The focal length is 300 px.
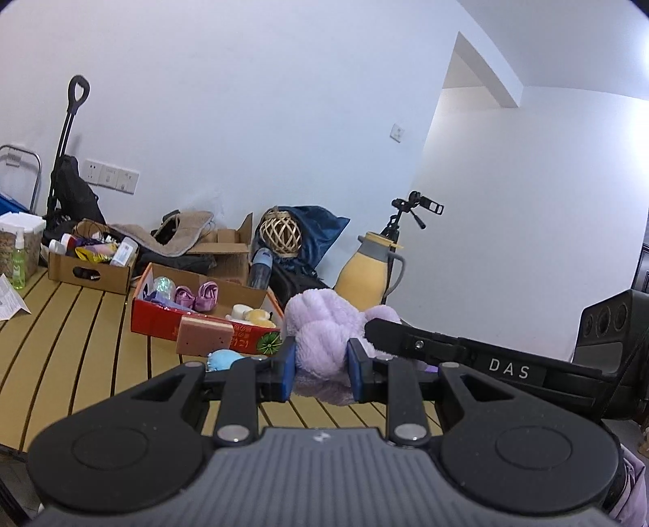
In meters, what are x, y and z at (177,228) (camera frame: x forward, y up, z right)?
(0.877, 0.136, -0.460)

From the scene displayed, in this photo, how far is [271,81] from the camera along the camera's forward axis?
1.116 metres

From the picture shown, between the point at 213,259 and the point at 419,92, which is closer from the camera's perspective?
the point at 213,259

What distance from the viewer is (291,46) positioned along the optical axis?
108.9 cm

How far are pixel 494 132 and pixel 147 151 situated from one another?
268.0cm

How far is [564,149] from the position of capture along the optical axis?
167.7 cm

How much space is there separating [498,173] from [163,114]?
2.428m

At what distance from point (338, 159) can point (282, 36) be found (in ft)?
2.186

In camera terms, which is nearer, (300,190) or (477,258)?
(300,190)

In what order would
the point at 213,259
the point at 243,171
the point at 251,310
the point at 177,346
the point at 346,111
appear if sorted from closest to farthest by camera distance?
the point at 177,346 < the point at 251,310 < the point at 213,259 < the point at 243,171 < the point at 346,111

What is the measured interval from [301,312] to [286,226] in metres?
1.088

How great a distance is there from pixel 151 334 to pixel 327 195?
1.119 m

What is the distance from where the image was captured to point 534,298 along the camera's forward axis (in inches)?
69.87

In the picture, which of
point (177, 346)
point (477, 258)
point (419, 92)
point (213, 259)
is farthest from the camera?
point (477, 258)

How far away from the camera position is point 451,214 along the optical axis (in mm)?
2462

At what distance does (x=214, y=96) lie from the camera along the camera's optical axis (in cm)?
102.9

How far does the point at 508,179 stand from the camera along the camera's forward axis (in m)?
2.078

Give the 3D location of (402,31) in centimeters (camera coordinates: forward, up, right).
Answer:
(129.9, 137.6, 45.4)

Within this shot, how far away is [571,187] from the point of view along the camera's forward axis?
1.634 meters

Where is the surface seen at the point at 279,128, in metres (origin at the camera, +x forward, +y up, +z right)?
(1.213, 0.620, -0.192)

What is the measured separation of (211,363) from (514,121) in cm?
289.0

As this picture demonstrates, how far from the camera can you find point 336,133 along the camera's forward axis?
4.441ft

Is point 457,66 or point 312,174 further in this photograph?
point 457,66
